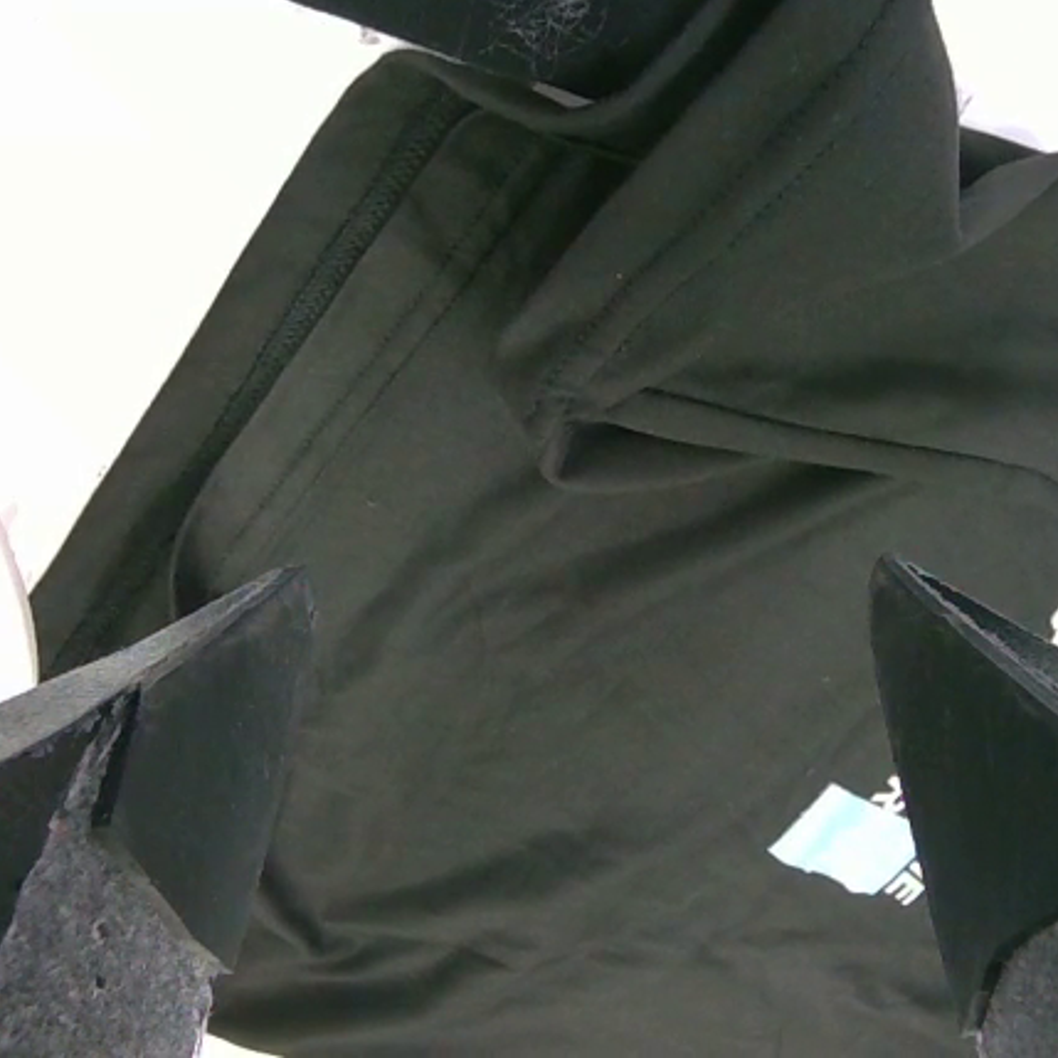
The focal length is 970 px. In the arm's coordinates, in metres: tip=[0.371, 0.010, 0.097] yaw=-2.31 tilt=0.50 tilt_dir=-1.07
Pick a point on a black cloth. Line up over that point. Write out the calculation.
Black cloth: at (588, 393)
Where the gripper would land: (537, 438)
Error right in the image ≈ 0.008 m
Error up in the image ≈ 0.014 m
Image right, in the arm's axes = (cos(yaw), sin(yaw)) = (cos(-2.31), sin(-2.31)) = (-0.674, -0.739)
Image up, in the arm's axes = (-sin(yaw), cos(yaw)) = (0.739, -0.674)
Move = error right × image right + error up × image up = 0.008 × (-0.674, -0.739) + 0.014 × (0.739, -0.674) = (0.005, -0.015) m
Target = tip + move = (0.371, 0.010) + (0.005, -0.015) = (0.376, -0.005) m
Length of the move = √(0.005² + (-0.015)²) = 0.016 m
Lined up to begin with (within 0.02 m)? 0.016 < 0.02, so yes
